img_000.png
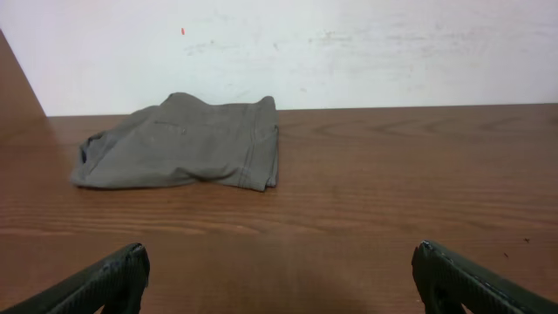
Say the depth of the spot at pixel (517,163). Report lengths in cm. 41.5 cm.
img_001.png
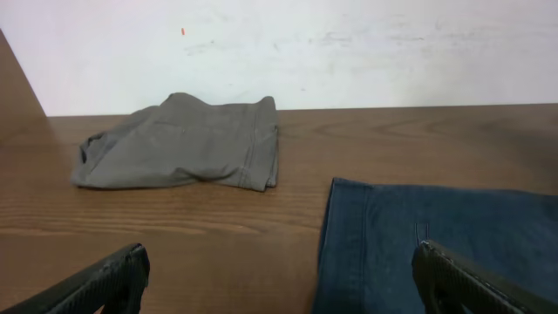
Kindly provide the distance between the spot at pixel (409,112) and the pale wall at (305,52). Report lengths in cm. 24.5 cm.
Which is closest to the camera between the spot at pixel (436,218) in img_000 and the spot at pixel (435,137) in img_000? The spot at pixel (436,218) in img_000.
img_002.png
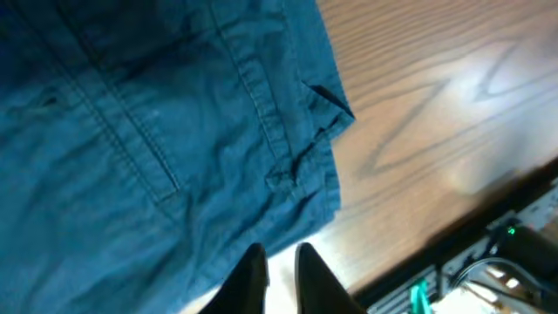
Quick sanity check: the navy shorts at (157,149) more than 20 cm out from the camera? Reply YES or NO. NO.
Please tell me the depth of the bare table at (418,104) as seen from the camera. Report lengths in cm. 24.2 cm.
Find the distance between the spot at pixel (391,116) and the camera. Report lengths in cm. 23.5 cm.
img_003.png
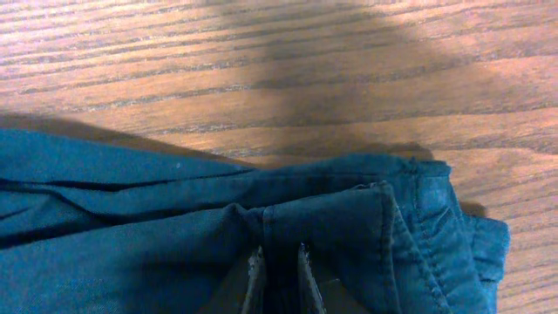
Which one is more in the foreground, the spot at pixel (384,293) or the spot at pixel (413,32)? The spot at pixel (384,293).
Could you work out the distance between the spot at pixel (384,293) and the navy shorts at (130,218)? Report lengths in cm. 9.9 cm.
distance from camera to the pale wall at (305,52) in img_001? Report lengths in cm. 53.4 cm.
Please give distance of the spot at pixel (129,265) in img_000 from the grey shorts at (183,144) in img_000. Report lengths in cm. 37.7 cm.
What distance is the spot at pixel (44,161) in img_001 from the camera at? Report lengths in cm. 46.3 cm.
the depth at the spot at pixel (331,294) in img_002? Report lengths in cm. 6.2 cm.
